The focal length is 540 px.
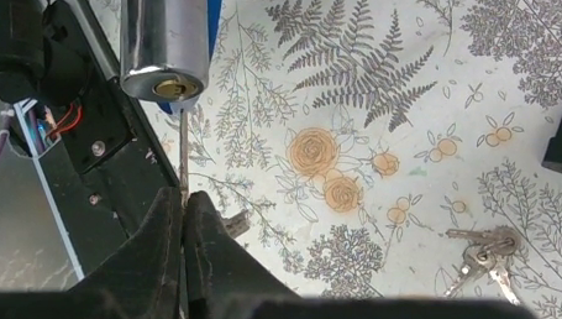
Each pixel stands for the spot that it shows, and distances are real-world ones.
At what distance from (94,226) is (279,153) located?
194mm

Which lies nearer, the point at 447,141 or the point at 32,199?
the point at 447,141

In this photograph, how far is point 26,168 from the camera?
538mm

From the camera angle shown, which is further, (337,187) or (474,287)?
(337,187)

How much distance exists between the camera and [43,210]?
1.709ft

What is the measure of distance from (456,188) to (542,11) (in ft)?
0.452

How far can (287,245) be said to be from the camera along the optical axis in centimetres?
43.4

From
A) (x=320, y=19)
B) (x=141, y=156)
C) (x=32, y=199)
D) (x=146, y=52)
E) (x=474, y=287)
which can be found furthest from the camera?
(x=32, y=199)

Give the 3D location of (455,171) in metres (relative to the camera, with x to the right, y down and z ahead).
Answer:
(0.120, 0.008, 0.404)

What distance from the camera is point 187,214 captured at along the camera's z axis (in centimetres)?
11.9

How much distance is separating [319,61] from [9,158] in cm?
35.3

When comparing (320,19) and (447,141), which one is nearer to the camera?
(447,141)

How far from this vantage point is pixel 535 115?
394 millimetres

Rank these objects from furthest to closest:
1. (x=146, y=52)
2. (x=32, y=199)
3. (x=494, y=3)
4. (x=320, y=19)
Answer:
(x=32, y=199) → (x=320, y=19) → (x=494, y=3) → (x=146, y=52)

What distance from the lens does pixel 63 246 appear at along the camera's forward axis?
504 millimetres

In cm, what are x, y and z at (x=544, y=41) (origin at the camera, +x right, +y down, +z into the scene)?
(17.9, -8.2, 40.0)

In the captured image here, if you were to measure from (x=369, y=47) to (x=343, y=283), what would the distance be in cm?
18.5

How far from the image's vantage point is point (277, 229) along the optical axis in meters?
0.439

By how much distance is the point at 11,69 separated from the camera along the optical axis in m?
0.410

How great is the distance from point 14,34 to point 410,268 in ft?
1.174

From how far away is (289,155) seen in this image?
446mm

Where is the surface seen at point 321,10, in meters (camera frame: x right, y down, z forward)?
(0.033, -0.126, 0.458)

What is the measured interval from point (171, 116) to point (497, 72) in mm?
267
